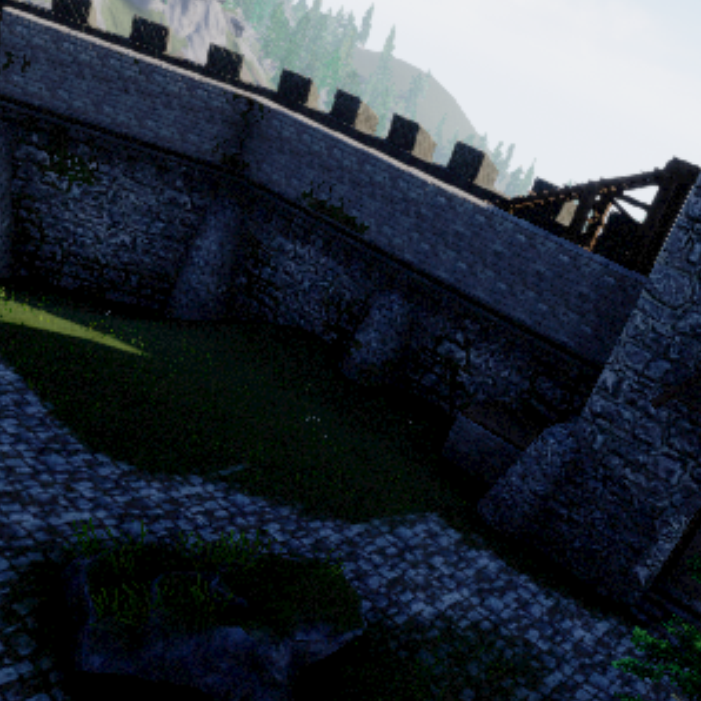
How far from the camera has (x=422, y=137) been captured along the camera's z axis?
2992cm

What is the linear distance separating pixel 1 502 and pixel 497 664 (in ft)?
32.8

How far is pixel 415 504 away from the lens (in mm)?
18620

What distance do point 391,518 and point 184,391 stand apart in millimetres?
6931

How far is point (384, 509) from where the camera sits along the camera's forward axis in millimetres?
18258

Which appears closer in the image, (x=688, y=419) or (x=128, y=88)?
(x=688, y=419)

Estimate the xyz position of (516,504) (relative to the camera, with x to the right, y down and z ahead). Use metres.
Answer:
(4.38, 4.08, 19.02)

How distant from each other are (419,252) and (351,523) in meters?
10.6

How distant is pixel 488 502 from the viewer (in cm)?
1969

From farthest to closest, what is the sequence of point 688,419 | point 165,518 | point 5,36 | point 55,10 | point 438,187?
point 55,10 > point 5,36 > point 438,187 > point 688,419 > point 165,518

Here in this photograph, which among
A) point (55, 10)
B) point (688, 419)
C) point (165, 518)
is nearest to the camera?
point (165, 518)

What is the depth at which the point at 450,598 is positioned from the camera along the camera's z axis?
15843 mm

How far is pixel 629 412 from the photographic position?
17761 millimetres

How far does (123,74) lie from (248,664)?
23144 mm

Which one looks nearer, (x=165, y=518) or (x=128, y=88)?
(x=165, y=518)

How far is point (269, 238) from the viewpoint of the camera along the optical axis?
1168 inches

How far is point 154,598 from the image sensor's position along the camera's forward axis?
11658mm

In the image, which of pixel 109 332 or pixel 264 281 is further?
pixel 264 281

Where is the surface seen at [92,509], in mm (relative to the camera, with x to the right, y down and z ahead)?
(-4969, 3182, 14865)

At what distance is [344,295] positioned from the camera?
90.6ft

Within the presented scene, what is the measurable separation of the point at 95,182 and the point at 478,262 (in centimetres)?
1516

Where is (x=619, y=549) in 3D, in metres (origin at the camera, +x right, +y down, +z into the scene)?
(6.80, 5.01, 17.86)

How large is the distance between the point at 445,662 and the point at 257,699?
4716mm
